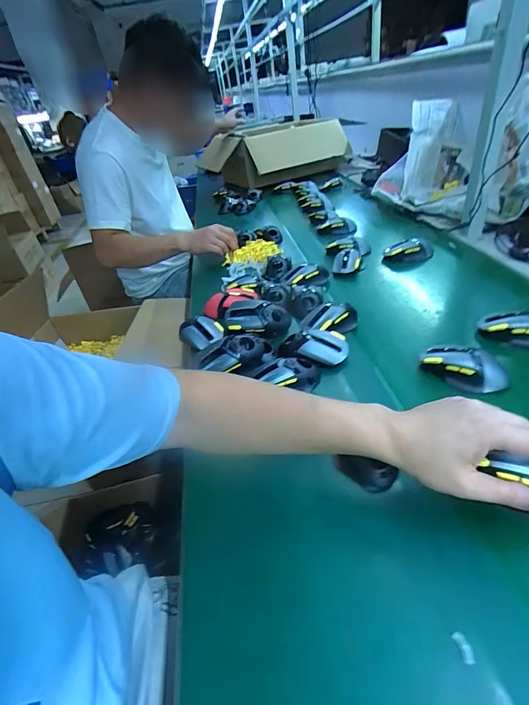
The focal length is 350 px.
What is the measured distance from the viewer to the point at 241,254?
0.963m

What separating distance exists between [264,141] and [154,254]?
827 millimetres

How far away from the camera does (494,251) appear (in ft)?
2.678

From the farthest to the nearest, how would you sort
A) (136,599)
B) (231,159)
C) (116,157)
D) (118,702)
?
1. (231,159)
2. (116,157)
3. (136,599)
4. (118,702)

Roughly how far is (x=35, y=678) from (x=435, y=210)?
120.8 cm

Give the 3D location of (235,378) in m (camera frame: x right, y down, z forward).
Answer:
(-0.031, 0.028, 0.386)

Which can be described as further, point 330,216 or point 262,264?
point 330,216

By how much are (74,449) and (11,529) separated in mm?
60

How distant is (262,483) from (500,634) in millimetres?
249

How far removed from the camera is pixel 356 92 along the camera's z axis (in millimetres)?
1791

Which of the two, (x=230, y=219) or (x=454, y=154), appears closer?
(x=454, y=154)

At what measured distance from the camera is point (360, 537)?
1.232 ft

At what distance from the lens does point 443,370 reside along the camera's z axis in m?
0.521

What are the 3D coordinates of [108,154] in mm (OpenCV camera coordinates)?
(-449, -572, 1023)

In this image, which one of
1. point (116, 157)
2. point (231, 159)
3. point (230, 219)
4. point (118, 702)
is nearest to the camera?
point (118, 702)

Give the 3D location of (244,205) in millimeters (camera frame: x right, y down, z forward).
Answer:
(-76, -558, 1345)

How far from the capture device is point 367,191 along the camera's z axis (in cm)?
134.3

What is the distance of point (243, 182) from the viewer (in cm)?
167.3

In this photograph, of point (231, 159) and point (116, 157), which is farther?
point (231, 159)

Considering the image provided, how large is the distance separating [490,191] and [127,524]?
131.6cm

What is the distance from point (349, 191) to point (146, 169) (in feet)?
2.538

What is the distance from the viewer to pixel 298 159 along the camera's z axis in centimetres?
147.1

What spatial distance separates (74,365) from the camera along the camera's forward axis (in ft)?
0.918
